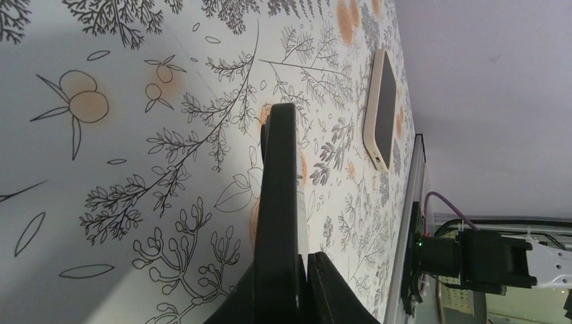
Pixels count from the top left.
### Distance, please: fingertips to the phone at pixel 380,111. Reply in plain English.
The straight-line distance between the gripper tips and the phone at pixel 380,111 is 27.0 cm.

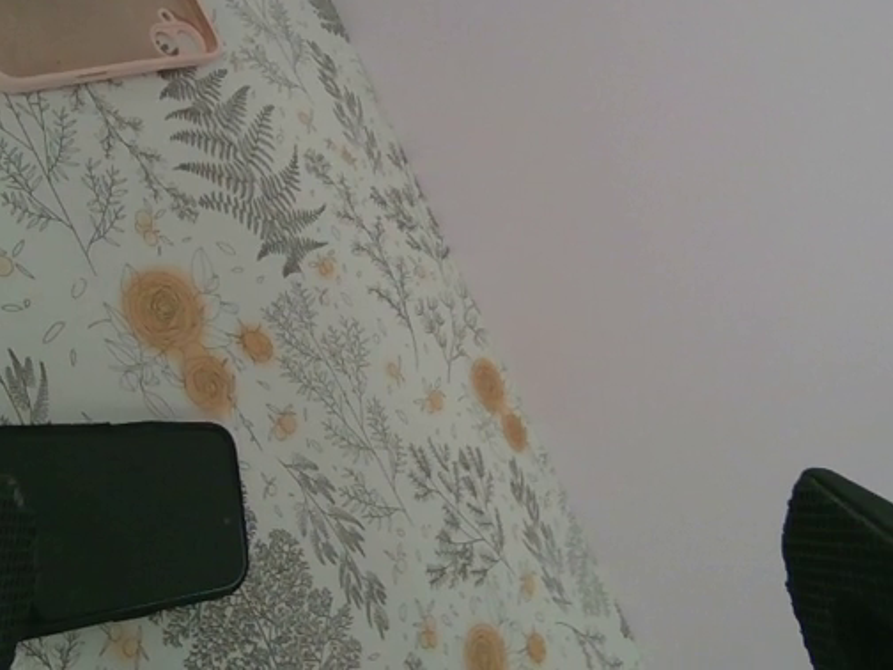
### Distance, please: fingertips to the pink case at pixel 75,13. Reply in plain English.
The straight-line distance between the gripper tips and the pink case at pixel 75,13 is 37.6 cm.

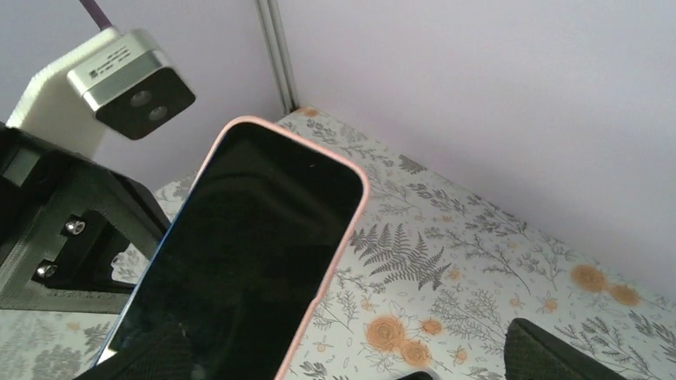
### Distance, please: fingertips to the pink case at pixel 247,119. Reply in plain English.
The straight-line distance between the gripper tips and the pink case at pixel 247,119 is 11.9 cm.

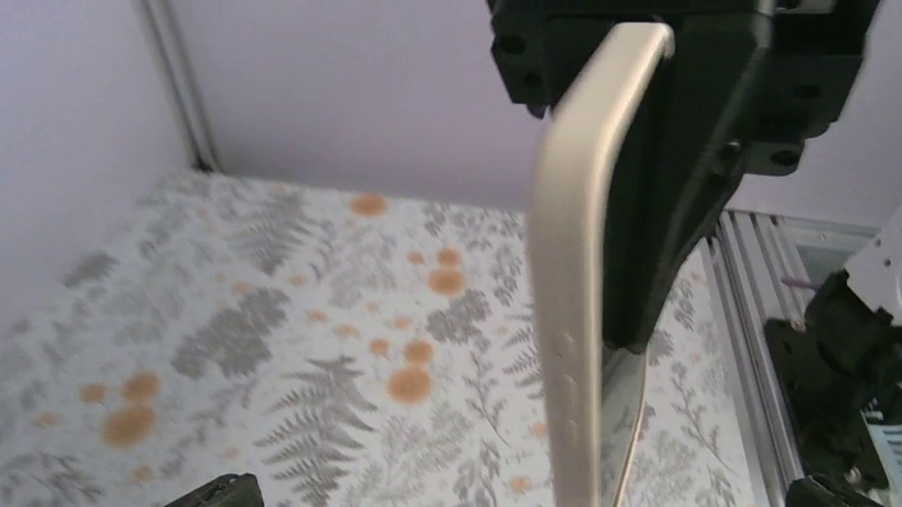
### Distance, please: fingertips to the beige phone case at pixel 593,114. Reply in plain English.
The straight-line distance between the gripper tips and the beige phone case at pixel 593,114 is 6.8 cm.

